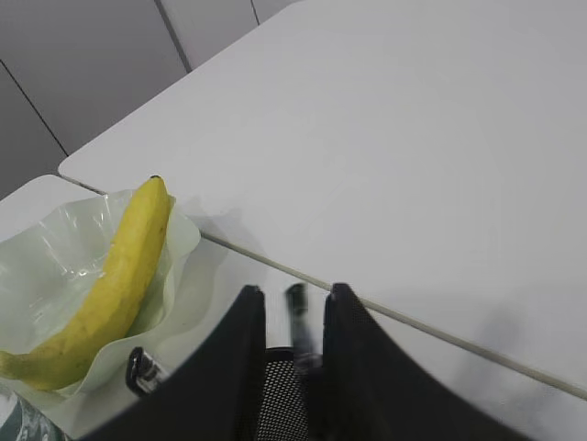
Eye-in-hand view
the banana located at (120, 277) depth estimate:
36.7cm
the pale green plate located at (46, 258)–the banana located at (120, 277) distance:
11.5cm
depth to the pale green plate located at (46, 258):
43.1cm
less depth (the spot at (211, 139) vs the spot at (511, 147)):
The spot at (511, 147)
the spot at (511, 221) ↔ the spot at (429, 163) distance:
10.7cm
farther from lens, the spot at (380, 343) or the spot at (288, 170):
The spot at (288, 170)
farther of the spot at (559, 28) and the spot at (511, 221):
The spot at (559, 28)
